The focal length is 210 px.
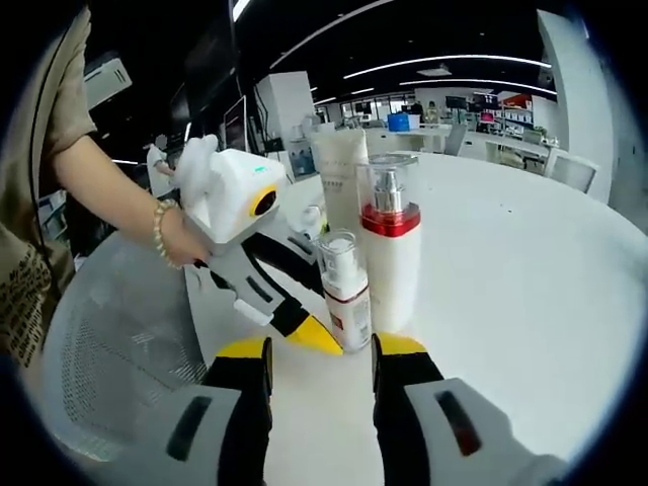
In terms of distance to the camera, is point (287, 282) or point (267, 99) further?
point (267, 99)

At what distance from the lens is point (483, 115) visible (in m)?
2.854

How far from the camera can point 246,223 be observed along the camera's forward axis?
14.8 centimetres

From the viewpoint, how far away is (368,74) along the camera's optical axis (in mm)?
4129

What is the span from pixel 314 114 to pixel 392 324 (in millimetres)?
4509

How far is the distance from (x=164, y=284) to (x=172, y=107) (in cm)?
182.7

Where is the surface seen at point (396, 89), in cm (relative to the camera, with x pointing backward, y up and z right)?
(-422.2, 396.6, 192.2)

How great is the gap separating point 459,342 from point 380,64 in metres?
5.585

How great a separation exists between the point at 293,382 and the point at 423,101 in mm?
5978

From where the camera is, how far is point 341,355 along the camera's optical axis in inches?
7.32

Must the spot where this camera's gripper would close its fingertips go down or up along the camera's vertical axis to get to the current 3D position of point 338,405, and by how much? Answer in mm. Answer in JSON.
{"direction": "down", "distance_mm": 82}

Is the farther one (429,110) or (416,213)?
(429,110)

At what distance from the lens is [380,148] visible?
2.532m

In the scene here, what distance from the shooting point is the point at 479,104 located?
2808 millimetres

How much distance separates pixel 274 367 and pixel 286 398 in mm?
38

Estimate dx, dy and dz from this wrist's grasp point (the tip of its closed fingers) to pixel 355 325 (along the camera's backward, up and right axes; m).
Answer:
(-0.033, -0.011, 0.016)

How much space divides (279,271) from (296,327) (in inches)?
6.98

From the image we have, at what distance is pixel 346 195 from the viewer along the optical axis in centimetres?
16.9

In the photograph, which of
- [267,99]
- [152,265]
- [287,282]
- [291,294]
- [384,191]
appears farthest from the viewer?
[267,99]

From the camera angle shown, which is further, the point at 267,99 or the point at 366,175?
the point at 267,99

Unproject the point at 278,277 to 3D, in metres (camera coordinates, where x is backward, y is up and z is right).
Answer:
(-0.313, -0.052, -0.065)

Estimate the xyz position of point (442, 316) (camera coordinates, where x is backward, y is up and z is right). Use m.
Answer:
(-0.194, -0.079, 0.131)

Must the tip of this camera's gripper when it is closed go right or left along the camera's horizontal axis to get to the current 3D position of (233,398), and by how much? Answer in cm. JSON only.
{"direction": "left", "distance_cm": 4.1}

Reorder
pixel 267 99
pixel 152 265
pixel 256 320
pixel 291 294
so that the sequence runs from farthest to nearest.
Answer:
1. pixel 267 99
2. pixel 152 265
3. pixel 291 294
4. pixel 256 320

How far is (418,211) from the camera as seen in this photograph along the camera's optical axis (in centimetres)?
13.9

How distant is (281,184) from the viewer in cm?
15.3

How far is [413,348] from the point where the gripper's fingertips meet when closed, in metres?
0.059
